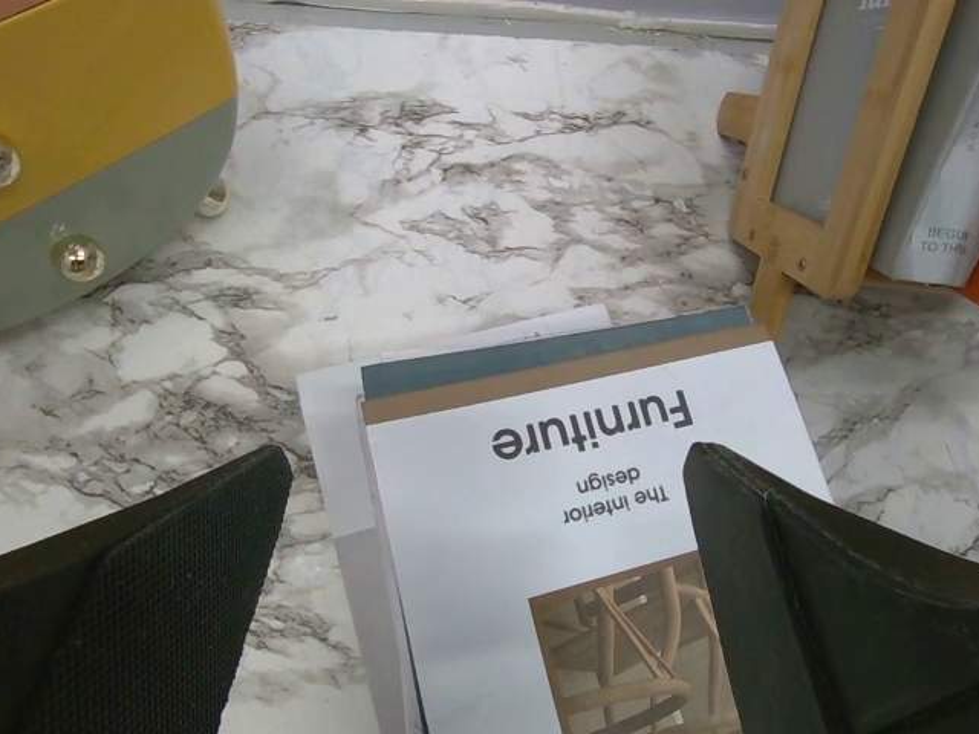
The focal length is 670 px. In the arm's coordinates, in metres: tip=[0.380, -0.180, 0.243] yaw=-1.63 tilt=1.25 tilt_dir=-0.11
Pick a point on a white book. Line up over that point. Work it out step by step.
White book: pixel (528, 459)
Spot straight below the gripper: (461, 513)
Error right in the picture ≈ 0.022 m
Error up in the picture ≈ 0.018 m
Picture right, in the arm's axes = (cos(yaw), sin(yaw)) = (cos(-1.63), sin(-1.63)) = (-0.059, -0.998)
Picture up, in the arm's axes = (-sin(yaw), cos(yaw)) = (0.998, -0.059)
Move = error right × picture right + error up × picture up = 0.022 × (-0.059, -0.998) + 0.018 × (0.998, -0.059) = (0.017, -0.023) m
Target = tip + move = (0.380, -0.180) + (0.017, -0.023) = (0.397, -0.203) m
Length of the move = √(0.017² + (-0.023)²) = 0.029 m
Lined up before moving (within 0.02 m)? 0.029 ≥ 0.02, so no
